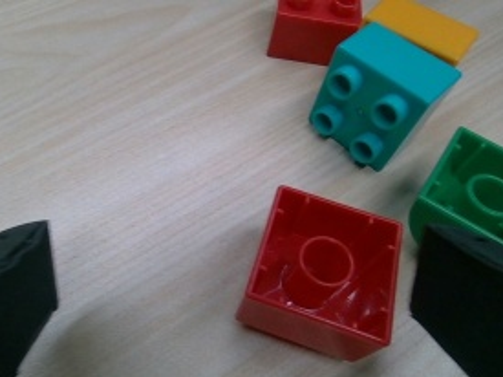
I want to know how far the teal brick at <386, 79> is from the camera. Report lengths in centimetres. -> Roughly 11.3 centimetres from the viewpoint.
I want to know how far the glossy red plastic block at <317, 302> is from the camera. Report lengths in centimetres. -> Roughly 9.8 centimetres from the viewpoint.
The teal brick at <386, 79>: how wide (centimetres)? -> Something like 3.1 centimetres.
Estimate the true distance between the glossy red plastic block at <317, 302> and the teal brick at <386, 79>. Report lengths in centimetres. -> About 6.7 centimetres.
